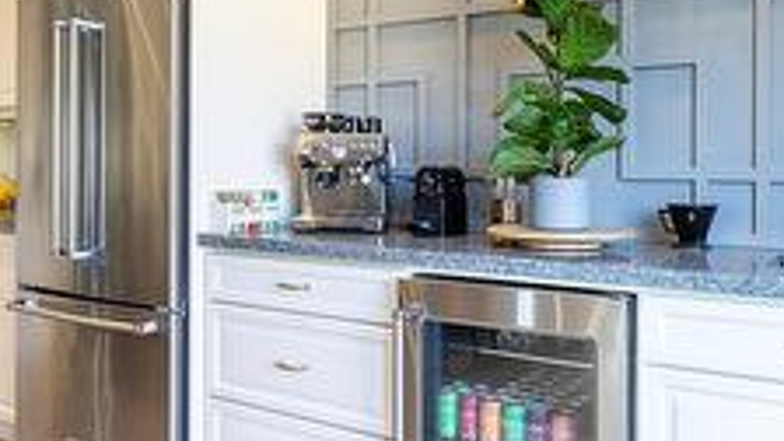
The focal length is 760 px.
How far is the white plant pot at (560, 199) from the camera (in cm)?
206.4
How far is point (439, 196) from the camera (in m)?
2.523
